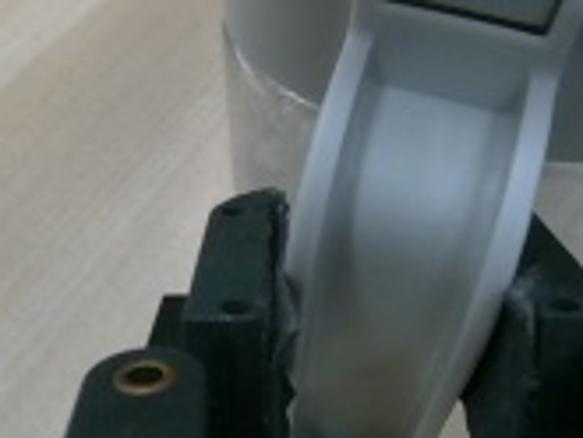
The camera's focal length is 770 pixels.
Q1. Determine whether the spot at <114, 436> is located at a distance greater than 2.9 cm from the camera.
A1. Yes.

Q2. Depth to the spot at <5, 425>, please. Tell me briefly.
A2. The spot at <5, 425> sits 15.1 cm from the camera.

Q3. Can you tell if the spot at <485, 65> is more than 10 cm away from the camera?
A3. No.

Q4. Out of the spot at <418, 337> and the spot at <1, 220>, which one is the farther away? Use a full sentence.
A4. In terms of distance to the camera, between the spot at <418, 337> and the spot at <1, 220> the larger belongs to the spot at <1, 220>.

